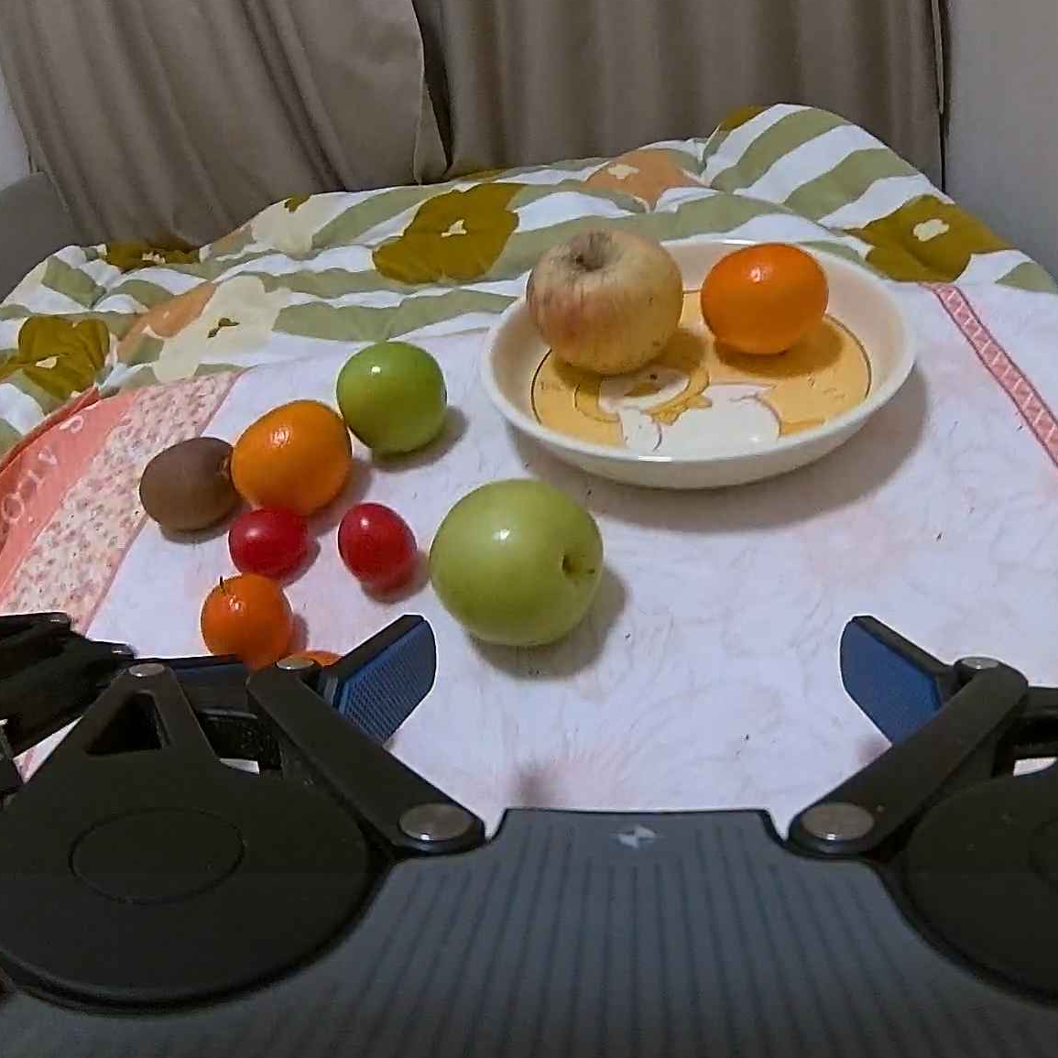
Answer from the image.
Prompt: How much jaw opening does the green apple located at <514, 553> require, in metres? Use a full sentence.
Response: The physical width of the green apple located at <514, 553> comes out to 0.053 metres.

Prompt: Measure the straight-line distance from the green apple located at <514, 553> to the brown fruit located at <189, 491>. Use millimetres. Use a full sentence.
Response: The 3D distance between the green apple located at <514, 553> and the brown fruit located at <189, 491> comes to 191 millimetres.

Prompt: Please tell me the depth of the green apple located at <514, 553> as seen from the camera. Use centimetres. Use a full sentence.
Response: Measured from the camera, the green apple located at <514, 553> is 19.6 centimetres away.

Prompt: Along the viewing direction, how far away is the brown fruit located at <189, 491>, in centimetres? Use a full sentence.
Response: The estimated depth of the brown fruit located at <189, 491> from the camera is 27.4 centimetres.

